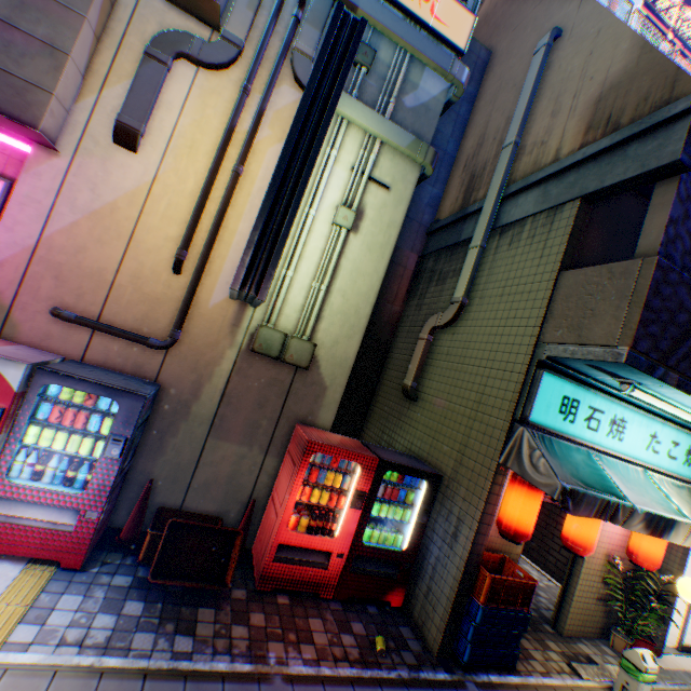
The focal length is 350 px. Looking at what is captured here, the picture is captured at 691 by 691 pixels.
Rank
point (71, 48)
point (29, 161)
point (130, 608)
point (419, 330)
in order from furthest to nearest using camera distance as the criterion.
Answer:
point (419, 330), point (29, 161), point (71, 48), point (130, 608)

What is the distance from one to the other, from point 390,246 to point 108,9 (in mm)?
4796

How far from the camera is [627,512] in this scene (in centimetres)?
427

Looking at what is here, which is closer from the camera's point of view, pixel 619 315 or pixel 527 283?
pixel 619 315

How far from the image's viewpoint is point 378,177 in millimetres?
5789

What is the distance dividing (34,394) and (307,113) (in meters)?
4.22

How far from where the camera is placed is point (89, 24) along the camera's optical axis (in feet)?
13.5

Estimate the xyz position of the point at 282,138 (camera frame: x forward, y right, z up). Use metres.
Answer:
(5.27, -0.96, 3.15)

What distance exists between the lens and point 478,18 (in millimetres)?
11109

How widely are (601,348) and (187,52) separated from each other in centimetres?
650

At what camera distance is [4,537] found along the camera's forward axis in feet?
12.1

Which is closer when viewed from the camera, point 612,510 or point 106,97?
point 612,510

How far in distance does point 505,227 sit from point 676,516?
4.93m

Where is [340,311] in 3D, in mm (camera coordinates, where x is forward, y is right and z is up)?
(5699, -80, 561)

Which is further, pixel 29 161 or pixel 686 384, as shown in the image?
pixel 29 161

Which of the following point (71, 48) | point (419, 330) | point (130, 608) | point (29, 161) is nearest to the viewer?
point (130, 608)

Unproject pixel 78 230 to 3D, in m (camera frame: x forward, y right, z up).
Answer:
(4.52, -3.50, 1.50)

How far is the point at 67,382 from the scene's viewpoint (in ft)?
12.4

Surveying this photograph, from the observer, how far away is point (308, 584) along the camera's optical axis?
476 centimetres

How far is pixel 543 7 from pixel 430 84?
4.45m

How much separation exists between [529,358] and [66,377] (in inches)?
223

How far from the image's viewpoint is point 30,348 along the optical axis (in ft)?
14.2

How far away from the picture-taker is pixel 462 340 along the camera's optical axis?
20.4ft
